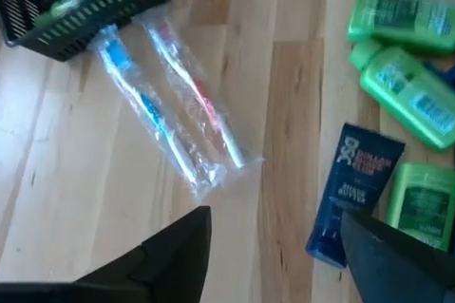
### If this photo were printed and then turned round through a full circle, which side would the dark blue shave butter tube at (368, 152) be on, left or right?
right

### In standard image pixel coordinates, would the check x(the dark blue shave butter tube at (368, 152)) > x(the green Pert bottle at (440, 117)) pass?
no

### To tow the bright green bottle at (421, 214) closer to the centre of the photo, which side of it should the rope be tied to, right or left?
left

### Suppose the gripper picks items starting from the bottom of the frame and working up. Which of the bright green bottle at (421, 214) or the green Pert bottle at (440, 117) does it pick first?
the bright green bottle

